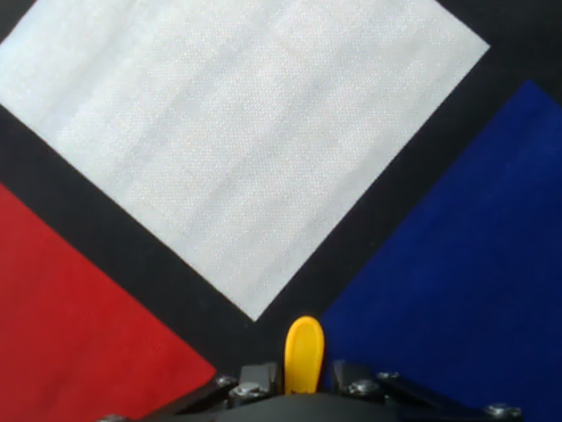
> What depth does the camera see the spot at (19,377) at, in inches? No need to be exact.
about 11 inches
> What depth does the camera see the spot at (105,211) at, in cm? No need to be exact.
about 27 centimeters
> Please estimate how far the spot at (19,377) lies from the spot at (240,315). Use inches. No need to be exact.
about 4 inches
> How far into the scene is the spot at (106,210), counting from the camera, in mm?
about 270 millimeters
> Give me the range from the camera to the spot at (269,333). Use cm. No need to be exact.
about 26 centimeters
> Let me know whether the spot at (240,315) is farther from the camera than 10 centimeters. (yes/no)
yes
